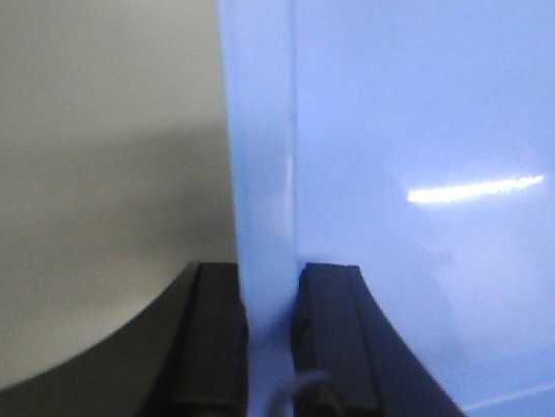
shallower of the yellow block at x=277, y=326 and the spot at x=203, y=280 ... can't see any yellow block
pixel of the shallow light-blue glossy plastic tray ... x=437, y=119
